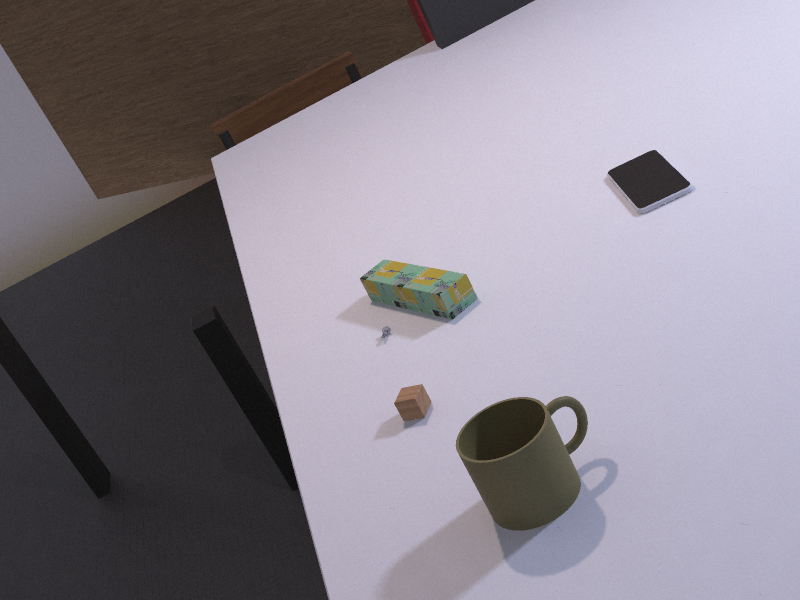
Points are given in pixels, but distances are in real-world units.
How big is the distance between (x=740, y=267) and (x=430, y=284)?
1.293ft

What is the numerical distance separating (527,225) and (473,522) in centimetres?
59.6

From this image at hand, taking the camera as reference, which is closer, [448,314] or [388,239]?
[448,314]

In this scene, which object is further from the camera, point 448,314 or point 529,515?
point 448,314

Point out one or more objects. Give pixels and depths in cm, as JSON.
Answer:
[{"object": "mug", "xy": [529, 471], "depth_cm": 102.0}, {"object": "box", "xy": [419, 288], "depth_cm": 147.7}]

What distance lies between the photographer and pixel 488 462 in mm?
1016

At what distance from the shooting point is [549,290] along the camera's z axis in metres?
1.407

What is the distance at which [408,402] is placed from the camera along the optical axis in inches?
50.42

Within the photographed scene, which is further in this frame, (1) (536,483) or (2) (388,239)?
(2) (388,239)

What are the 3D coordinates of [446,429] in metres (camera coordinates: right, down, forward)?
(0.050, 0.140, 1.248)

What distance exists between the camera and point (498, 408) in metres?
1.091

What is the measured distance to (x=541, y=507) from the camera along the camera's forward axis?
3.401 feet

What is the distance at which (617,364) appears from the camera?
1.209 m

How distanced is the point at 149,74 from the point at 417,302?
4.496 m

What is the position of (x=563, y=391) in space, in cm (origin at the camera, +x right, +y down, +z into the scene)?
(17.1, 9.6, 121.1)

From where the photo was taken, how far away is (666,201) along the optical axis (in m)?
1.461

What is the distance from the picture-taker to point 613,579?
95.0 centimetres

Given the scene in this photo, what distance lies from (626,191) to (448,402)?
1.390 feet
